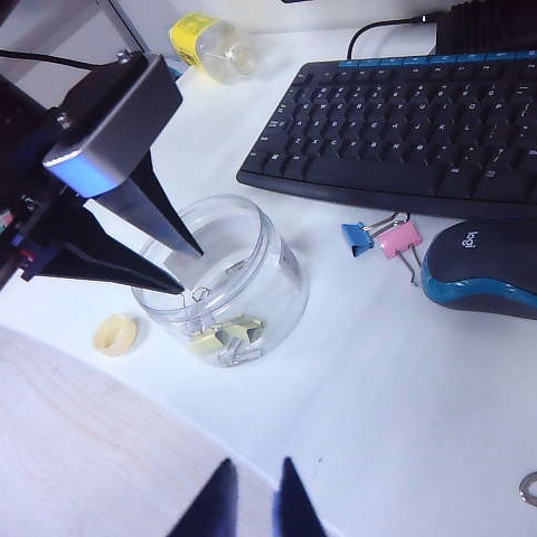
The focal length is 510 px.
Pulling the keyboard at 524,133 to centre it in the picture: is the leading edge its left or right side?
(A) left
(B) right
(A) left
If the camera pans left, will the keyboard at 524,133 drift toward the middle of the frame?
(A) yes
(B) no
(B) no
